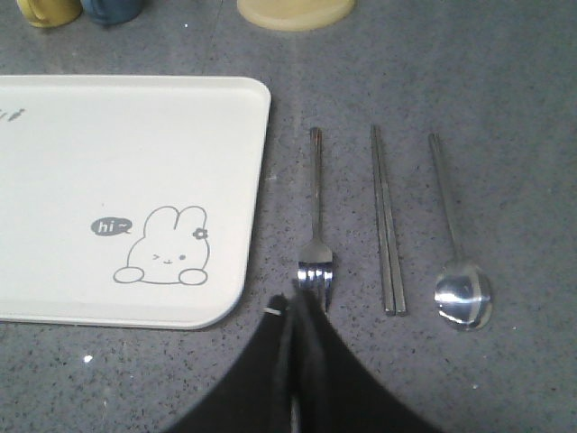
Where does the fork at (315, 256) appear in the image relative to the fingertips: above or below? Above.
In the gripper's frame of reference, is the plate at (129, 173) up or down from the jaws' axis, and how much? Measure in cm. Down by 3.8 centimeters.
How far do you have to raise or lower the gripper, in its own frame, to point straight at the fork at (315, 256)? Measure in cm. Down by 7.7 centimeters.
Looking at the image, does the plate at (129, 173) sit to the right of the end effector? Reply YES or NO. NO.
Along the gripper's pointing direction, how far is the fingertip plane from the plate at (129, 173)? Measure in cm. Around 27.2 centimeters.
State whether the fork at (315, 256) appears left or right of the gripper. Right.
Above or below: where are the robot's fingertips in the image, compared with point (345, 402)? Above.
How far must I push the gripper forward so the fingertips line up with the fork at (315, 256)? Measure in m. Around 0.192 meters.
